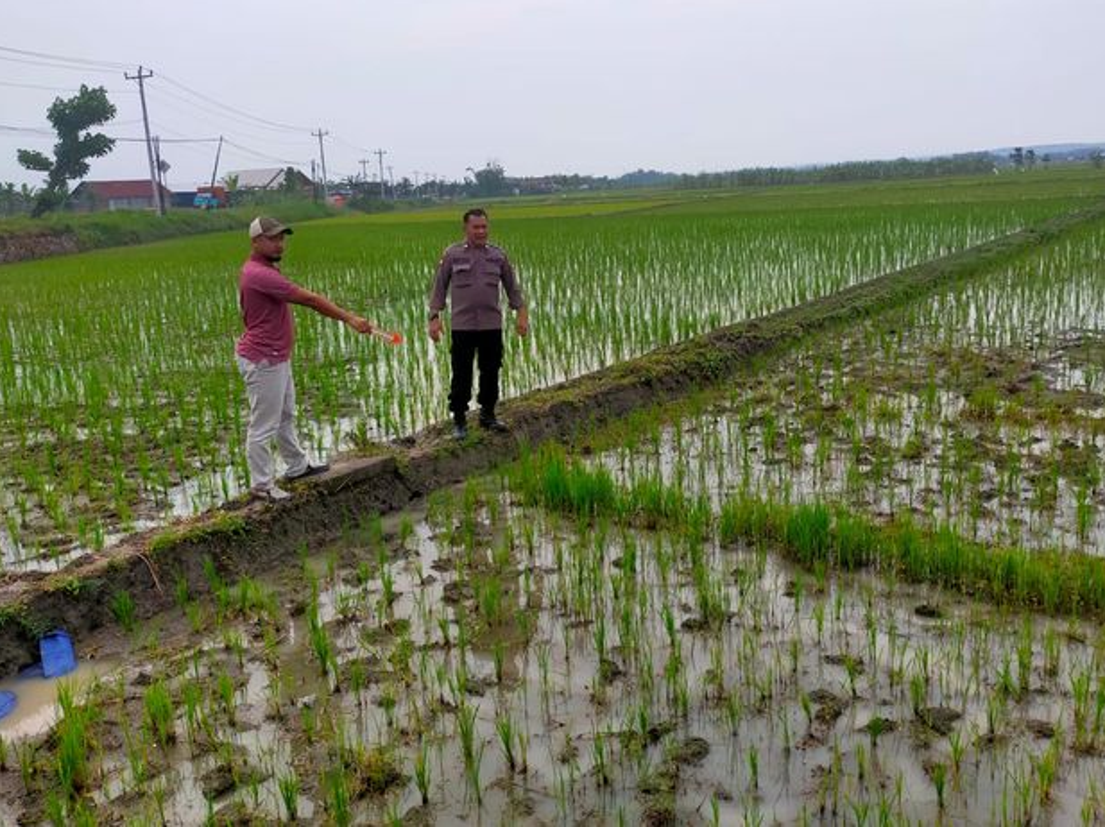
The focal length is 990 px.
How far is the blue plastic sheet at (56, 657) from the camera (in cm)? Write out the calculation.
Opposite edges: (57, 630), (57, 678)
Physical size ~ 16.0 cm
Apparent size = 678 - 630 = 48 px
Distance from the camera = focal length * physical size / apparent size = 990 * 16.0 / 48 = 330.0 cm
